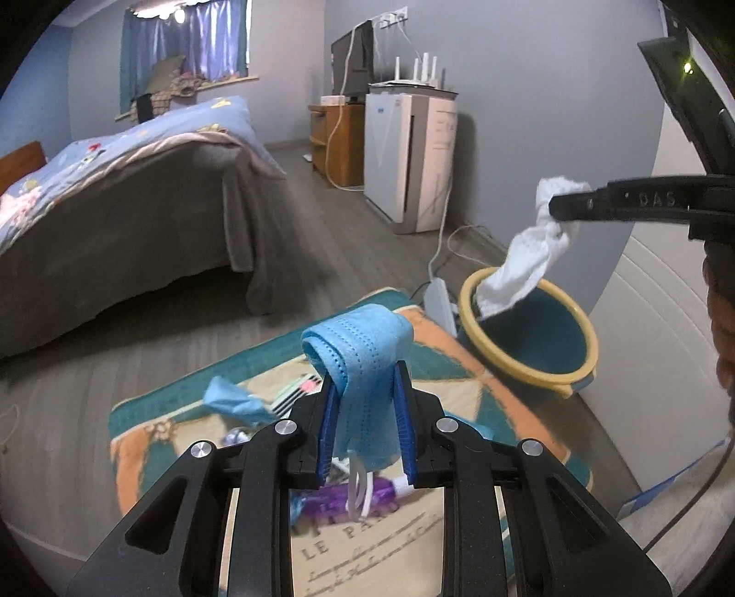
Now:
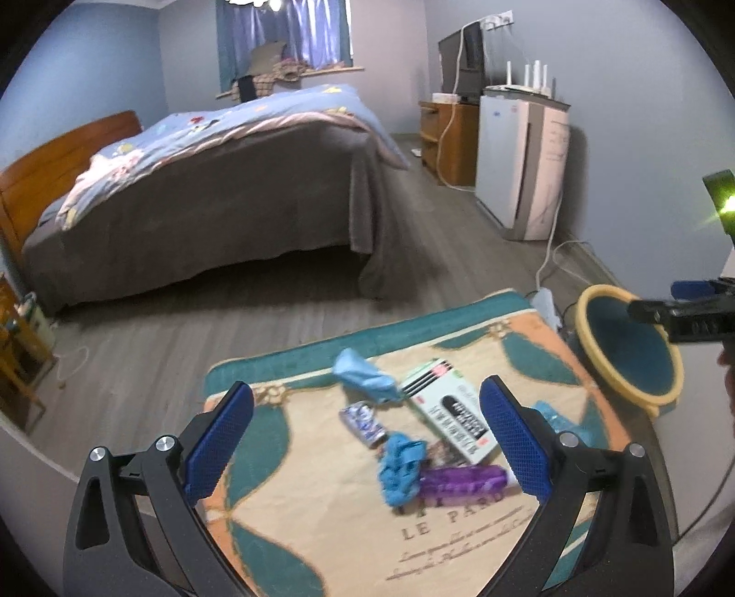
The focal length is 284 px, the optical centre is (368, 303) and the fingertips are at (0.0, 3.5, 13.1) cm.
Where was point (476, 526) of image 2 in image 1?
[377, 539]
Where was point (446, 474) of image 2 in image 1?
[330, 491]
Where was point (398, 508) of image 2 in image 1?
[292, 529]
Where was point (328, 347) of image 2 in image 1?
[204, 376]
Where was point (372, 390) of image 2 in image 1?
[244, 415]
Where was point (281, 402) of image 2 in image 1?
[169, 437]
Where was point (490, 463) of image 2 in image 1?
[376, 475]
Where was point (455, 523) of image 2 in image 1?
[354, 538]
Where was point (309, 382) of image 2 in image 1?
[189, 414]
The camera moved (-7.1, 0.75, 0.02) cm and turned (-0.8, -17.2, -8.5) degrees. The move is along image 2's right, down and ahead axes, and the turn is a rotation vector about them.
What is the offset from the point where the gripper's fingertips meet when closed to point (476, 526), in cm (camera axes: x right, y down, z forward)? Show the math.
Match in image 1: (377, 539)
Lens distortion: too large to triangulate
Estimated depth ≈ 19.7 cm
Right of the camera ≈ 10.5 cm
Down from the camera ≈ 21.8 cm
From the fingertips = (right, down, depth) − fingertips = (10.5, 21.8, 19.7) − (0.0, 3.5, 13.1) = (10.5, 18.3, 6.6) cm
Between the fingers? no
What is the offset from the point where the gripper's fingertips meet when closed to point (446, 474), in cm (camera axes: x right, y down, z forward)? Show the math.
Match in image 1: (330, 491)
Lens distortion: too large to triangulate
Estimated depth ≈ 22.7 cm
Right of the camera ≈ 7.4 cm
Down from the camera ≈ 16.3 cm
From the fingertips = (right, down, depth) − fingertips = (7.4, 16.3, 22.7) − (0.0, 3.5, 13.1) = (7.4, 12.8, 9.6) cm
Between the fingers? no
